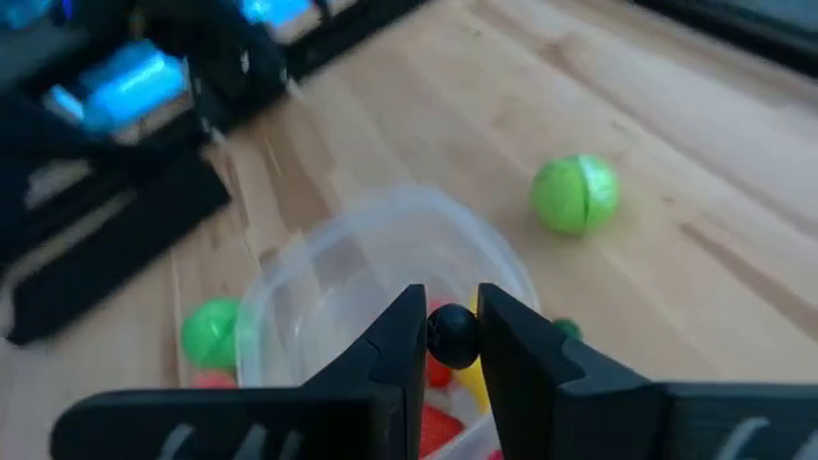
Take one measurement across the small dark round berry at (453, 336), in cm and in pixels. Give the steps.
Actual size ≈ 1.5 cm
Edges: (453, 304), (453, 367)
Size in pixels = 367 − 304 = 63 px
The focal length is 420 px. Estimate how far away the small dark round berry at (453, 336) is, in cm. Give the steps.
Distance from the camera = focal length × actual size ÷ size in pixels = 420 × 1.5 ÷ 63 = 10.0 cm
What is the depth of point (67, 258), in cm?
44.2
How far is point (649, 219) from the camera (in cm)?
26.6
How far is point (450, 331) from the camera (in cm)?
10.1
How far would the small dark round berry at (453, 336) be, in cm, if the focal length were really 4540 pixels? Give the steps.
Distance from the camera = focal length × actual size ÷ size in pixels = 4540 × 1.5 ÷ 63 = 108.1 cm
